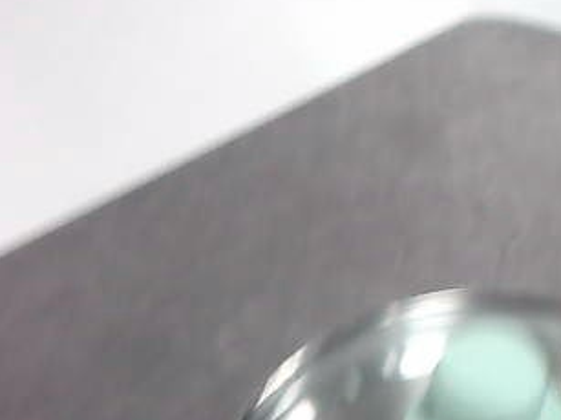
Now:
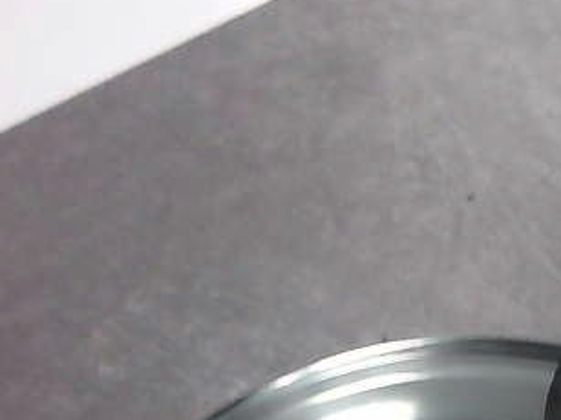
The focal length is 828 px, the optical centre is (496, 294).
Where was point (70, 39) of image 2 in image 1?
[199, 109]
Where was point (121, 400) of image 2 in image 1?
[242, 379]
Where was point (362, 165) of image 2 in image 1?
[427, 208]
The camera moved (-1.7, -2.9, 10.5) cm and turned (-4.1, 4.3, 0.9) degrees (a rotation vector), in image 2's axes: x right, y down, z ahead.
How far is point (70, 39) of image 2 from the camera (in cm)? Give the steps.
Match in image 1: (199, 109)
Lens distortion: small
Corrected for the turn = (199, 109) rotated by (4.1, -4.3, -0.9) degrees = (117, 44)
Disparity in x = 117 - 70 = 47 px
Pixels from centre = 117 - 496 = -379 px
Depth = (focal length * move right - pixels from centre * move ahead) / disparity = (828 * (-1.7) - (-379) * 10.5) / 47 = (-1407.6 - (-3979.5)) / 47 = 2571.9 / 47 = 54.7 cm
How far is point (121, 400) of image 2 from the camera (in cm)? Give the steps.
Match in image 1: (242, 379)
Lens distortion: small
Corrected for the turn = (242, 379) rotated by (4.1, -4.3, -0.9) degrees = (175, 325)
Disparity in y = 325 - 400 = -75 px
Pixels from centre = 325 - 294 = 31 px
Depth = (focal length * move down - pixels from centre * move ahead) / disparity = (828 * (-2.9) - 31 * 10.5) / (-75) = (-2401.2 - 325.5) / (-75) = -2726.7 / (-75) = 36.4 cm
